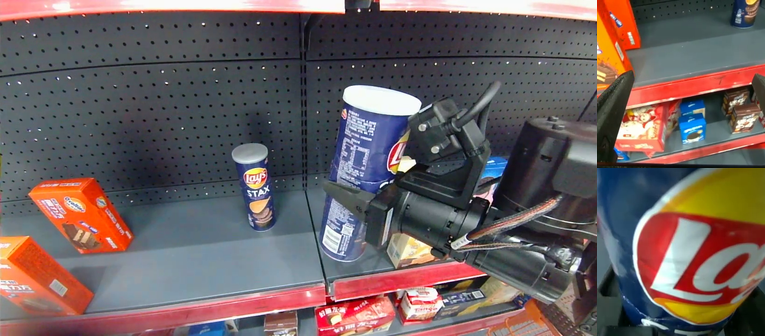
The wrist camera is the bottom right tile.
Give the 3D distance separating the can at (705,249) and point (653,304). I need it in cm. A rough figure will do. Estimated: 3 centimetres.
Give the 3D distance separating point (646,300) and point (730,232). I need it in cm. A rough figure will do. Estimated: 4 centimetres.
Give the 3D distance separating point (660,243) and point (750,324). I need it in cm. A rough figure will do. Estimated: 6 centimetres.
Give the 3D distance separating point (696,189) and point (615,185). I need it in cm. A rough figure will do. Estimated: 2 centimetres.
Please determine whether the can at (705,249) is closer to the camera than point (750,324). Yes.
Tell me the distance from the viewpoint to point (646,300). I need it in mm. Roughly 61 millimetres from the viewpoint.
